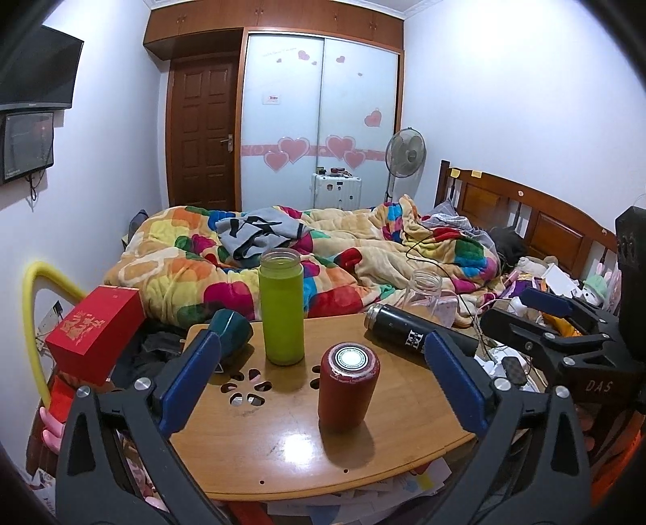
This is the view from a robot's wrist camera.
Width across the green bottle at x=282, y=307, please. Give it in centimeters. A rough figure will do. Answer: 6cm
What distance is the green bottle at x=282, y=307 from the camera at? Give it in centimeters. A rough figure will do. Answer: Around 33cm.
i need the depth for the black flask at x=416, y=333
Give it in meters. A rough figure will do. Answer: I'd say 0.39m.
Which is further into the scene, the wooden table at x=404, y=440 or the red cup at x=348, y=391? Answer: The wooden table lies farther out.
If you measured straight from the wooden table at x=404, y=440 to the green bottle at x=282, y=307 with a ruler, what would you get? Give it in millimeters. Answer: Roughly 253mm.
